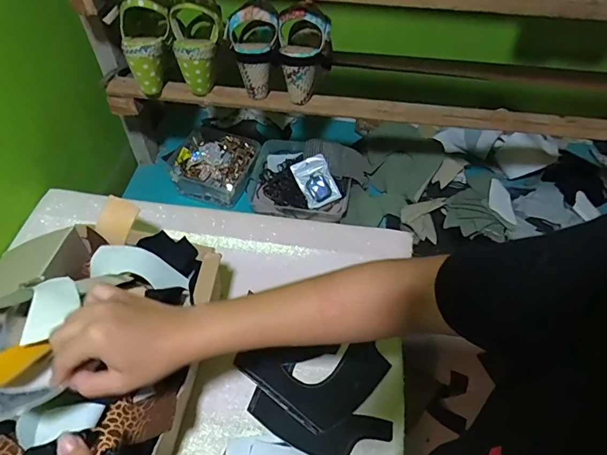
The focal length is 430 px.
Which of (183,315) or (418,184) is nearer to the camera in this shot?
(183,315)

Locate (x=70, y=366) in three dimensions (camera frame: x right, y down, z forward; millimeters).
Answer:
(-178, 106, 326)

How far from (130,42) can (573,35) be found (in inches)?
30.19

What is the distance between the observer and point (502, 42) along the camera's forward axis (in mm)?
855

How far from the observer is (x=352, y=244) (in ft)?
2.194

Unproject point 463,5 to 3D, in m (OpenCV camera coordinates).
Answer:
(0.214, -0.298, 0.571)

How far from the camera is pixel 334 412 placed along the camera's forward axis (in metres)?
0.528

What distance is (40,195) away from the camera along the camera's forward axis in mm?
739

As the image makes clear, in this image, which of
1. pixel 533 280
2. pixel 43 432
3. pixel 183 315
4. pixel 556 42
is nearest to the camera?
pixel 533 280

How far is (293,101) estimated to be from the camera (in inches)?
27.85

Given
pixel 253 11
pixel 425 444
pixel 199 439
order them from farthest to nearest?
pixel 425 444 → pixel 253 11 → pixel 199 439

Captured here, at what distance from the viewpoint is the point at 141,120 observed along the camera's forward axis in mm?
872

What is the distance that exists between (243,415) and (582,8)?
0.654m

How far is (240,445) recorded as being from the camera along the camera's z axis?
0.493 m

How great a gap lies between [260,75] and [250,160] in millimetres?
244

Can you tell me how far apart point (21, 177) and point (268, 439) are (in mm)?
562

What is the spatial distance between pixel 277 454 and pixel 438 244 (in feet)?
1.668

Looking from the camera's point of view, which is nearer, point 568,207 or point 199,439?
point 199,439

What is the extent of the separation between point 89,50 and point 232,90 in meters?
0.257

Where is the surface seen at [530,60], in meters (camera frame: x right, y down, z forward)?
(0.489, -0.359, 0.919)

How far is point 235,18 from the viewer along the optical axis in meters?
0.636

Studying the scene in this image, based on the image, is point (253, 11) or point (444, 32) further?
point (444, 32)

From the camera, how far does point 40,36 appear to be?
0.674m
